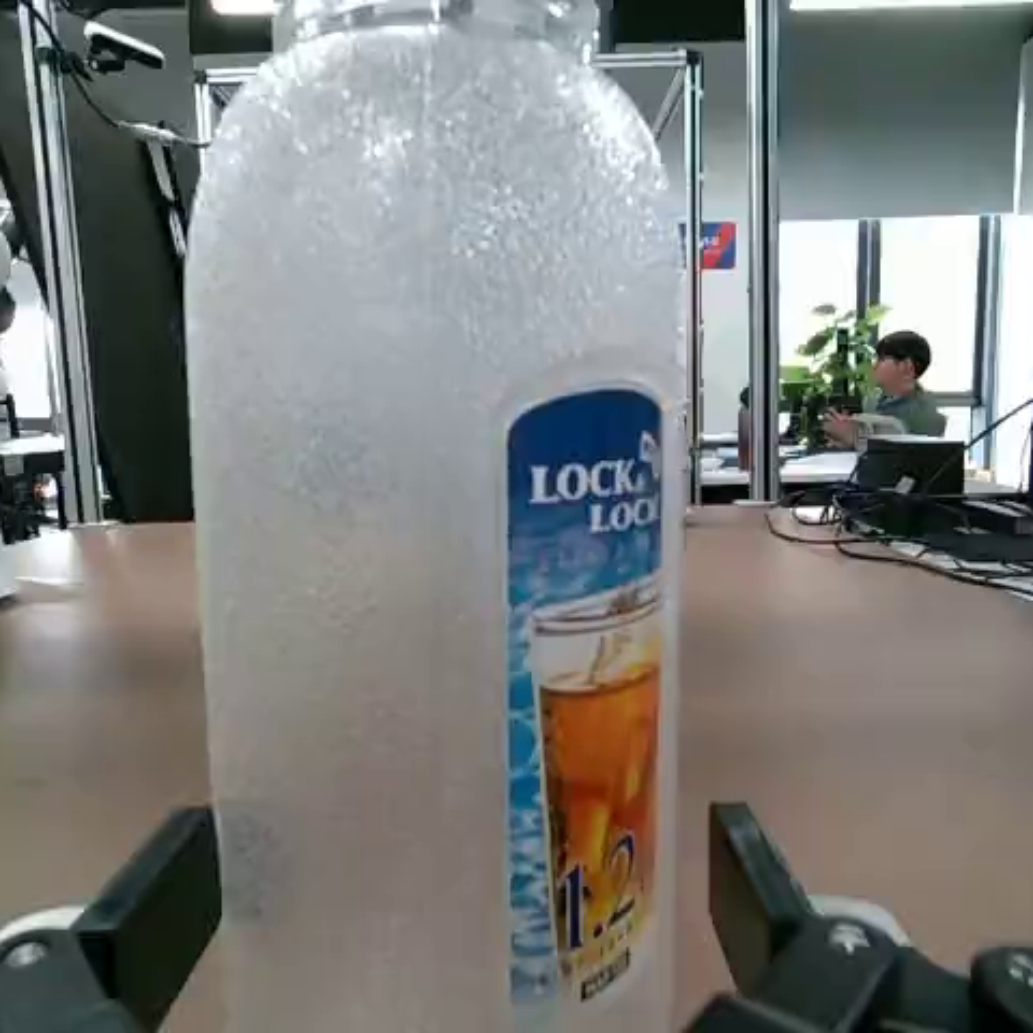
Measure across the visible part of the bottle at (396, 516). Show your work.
True span ≈ 8.1 cm
Opposite edges: (196, 516), (683, 516)
Span in pixels = 683 - 196 = 487 px
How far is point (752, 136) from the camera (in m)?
1.31
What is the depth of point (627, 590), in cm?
13.2
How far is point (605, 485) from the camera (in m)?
0.13
